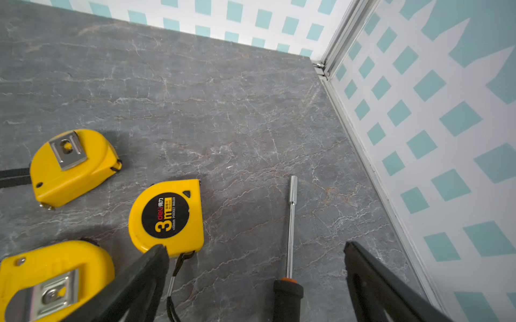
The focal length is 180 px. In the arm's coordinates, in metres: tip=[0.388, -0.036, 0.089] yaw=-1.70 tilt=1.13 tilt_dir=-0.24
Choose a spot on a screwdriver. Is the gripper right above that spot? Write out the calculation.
Screwdriver: at (291, 228)
Where the gripper would land: (233, 278)
Gap right in the image ≈ 0.055 m
Gap up in the image ≈ 0.041 m
Image right, in the arm's axes = (cos(yaw), sin(yaw)) = (cos(-1.70), sin(-1.70)) = (-0.129, -0.992)
Image up, in the arm's axes = (-sin(yaw), cos(yaw)) = (0.992, -0.129)
Move = gap right × image right + gap up × image up = 0.055 × (-0.129, -0.992) + 0.041 × (0.992, -0.129) = (0.034, -0.060) m
Target = tip + move = (0.388, -0.036) + (0.034, -0.060) = (0.422, -0.096) m
Distance to move = √(0.034² + (-0.060)²) = 0.069 m
Lined up (within 0.02 m)? 0.069 ≥ 0.02, so no
